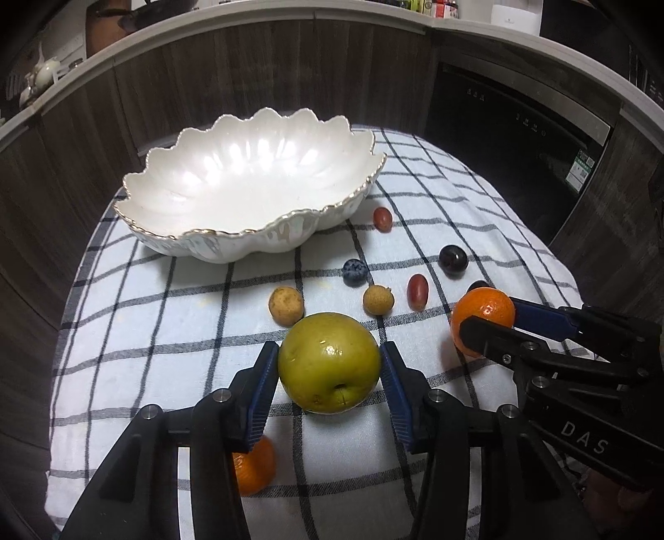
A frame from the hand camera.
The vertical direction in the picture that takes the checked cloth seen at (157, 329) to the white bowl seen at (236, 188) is up.
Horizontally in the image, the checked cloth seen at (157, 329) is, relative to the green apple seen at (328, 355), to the left.
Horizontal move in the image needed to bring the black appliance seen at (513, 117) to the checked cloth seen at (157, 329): left.
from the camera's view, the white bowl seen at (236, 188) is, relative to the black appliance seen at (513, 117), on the left.
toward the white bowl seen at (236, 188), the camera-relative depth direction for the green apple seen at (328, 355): farther
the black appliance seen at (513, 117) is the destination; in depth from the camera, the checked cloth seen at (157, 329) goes farther
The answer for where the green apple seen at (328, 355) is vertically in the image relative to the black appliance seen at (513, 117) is down.
